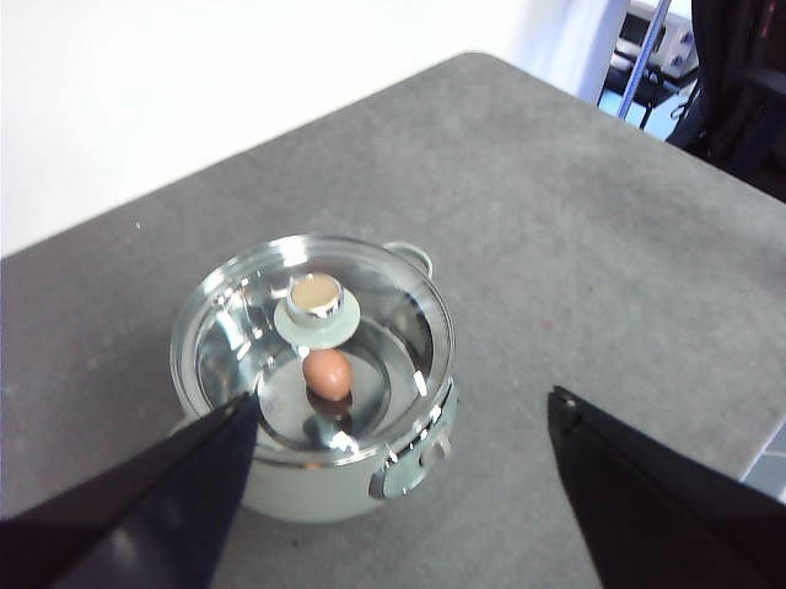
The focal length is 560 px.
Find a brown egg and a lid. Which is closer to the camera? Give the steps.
Brown egg: pixel (326, 367), depth ≈ 52.9 cm
Lid: pixel (296, 295), depth ≈ 44.8 cm
Comparison: 44.8 < 52.9
Closer to the camera: lid
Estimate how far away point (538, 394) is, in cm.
61.9
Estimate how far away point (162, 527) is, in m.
0.09
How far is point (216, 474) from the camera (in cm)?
10.7
